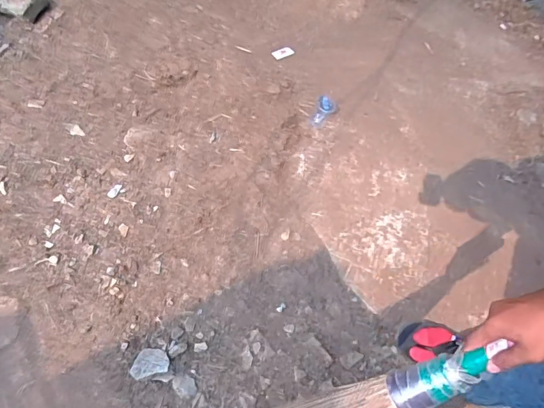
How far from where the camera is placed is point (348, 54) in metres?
1.565

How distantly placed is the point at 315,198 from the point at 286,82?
0.452m

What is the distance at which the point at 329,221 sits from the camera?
1218 mm

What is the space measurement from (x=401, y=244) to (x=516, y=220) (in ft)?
1.303

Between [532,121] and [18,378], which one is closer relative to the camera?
[18,378]

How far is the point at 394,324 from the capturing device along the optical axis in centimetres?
109.5

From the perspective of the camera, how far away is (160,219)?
3.761 feet

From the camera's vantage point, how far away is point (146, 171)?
1.208 metres

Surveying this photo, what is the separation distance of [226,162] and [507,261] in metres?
0.858

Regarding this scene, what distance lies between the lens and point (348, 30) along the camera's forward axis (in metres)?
1.636

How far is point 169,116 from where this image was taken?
4.417ft

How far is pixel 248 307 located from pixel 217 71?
0.822 meters

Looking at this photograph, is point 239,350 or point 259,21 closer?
point 239,350

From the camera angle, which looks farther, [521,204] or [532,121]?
[532,121]

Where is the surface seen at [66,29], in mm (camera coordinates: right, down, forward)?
(-764, -650, 1502)

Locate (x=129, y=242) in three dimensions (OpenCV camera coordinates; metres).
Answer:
(-0.384, 0.104, 1.103)

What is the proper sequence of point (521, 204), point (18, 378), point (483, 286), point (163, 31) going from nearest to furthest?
point (18, 378) < point (483, 286) < point (521, 204) < point (163, 31)

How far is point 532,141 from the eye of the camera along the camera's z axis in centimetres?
149.2

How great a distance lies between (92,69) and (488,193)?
1.376m

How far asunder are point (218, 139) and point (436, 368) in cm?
91.7

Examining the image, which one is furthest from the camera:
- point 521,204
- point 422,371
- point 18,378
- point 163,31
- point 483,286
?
point 163,31

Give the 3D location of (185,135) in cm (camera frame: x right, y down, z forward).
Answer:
(-27.0, -21.2, 129.2)

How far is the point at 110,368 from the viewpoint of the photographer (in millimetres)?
940
